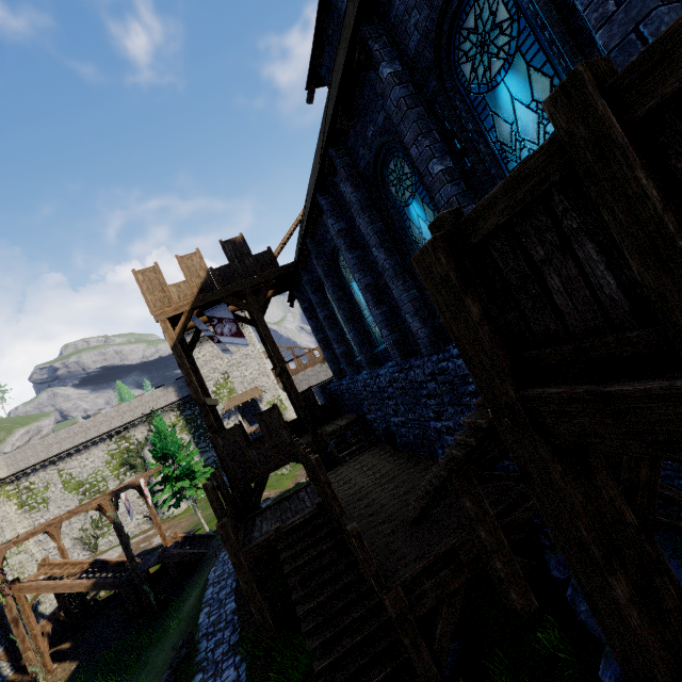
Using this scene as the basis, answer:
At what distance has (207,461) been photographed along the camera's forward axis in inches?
1876

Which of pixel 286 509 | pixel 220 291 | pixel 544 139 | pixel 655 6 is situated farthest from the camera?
pixel 220 291

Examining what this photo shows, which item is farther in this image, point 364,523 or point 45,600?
point 45,600

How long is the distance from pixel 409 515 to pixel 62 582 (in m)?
25.8

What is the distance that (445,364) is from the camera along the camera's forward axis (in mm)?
7977

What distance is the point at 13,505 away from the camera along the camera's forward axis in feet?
137

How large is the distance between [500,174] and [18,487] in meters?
60.3

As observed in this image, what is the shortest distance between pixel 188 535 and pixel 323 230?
24.7m

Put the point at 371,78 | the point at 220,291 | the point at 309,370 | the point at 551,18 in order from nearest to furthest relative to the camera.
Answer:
1. the point at 551,18
2. the point at 371,78
3. the point at 220,291
4. the point at 309,370

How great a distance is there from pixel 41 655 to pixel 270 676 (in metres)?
21.0

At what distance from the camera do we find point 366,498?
30.8 ft

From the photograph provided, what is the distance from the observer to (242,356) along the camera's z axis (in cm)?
4838

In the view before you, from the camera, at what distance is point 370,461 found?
12320 millimetres

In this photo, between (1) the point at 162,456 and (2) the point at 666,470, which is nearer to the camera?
(2) the point at 666,470

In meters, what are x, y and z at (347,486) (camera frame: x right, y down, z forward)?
(0.22, 4.67, 10.95)

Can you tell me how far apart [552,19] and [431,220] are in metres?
3.62

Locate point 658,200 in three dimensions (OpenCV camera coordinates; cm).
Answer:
(103, -45, 110)

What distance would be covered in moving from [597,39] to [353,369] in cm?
1359

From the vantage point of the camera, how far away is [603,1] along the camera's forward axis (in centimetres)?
310

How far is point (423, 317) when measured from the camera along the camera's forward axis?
855 centimetres

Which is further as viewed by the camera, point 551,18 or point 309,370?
point 309,370

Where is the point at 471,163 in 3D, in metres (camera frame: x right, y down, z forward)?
(2.15, -2.93, 5.63)

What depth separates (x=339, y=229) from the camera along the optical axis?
10695 millimetres
